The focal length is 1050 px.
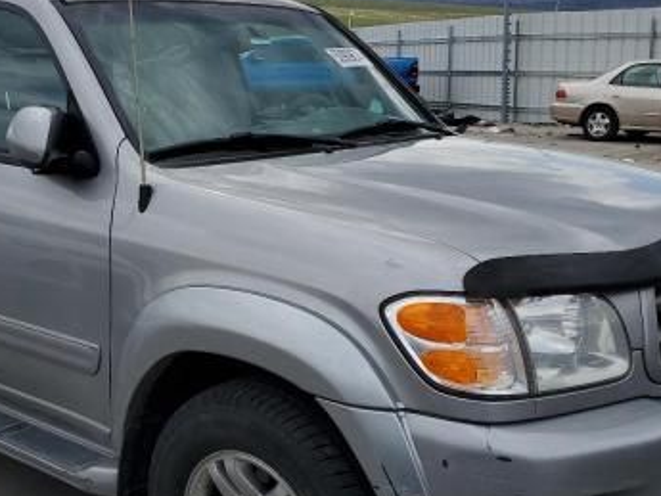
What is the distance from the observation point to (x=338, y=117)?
371cm

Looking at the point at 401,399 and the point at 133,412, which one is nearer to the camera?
the point at 401,399

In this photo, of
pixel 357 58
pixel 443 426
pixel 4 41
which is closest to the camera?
pixel 443 426

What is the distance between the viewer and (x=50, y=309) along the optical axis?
10.2 feet

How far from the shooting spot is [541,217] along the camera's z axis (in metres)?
2.67

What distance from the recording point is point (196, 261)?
2.72m

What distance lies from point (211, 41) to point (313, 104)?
415 mm

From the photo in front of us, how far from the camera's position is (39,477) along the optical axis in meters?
4.03

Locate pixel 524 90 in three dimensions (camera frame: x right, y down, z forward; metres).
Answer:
(4.20, -3.43, 23.36)

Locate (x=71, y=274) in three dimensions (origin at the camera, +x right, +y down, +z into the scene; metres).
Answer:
(-0.76, 0.08, 3.02)

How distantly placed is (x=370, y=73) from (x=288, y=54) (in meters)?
0.49

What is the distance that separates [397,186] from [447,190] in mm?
135

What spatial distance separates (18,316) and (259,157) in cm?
91

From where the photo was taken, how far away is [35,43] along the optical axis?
10.9ft

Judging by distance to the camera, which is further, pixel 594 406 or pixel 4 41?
pixel 4 41

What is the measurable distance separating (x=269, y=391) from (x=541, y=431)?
68cm

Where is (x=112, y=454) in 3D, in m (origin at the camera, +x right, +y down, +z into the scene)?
(-0.65, 0.62, 3.07)

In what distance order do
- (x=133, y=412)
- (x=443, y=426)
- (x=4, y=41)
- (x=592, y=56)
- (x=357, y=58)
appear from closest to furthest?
(x=443, y=426) < (x=133, y=412) < (x=4, y=41) < (x=357, y=58) < (x=592, y=56)

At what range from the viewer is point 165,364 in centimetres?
278

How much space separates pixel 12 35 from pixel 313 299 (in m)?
1.60

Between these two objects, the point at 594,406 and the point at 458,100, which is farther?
the point at 458,100

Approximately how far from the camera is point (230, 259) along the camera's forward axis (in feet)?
8.69

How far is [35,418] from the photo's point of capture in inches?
132
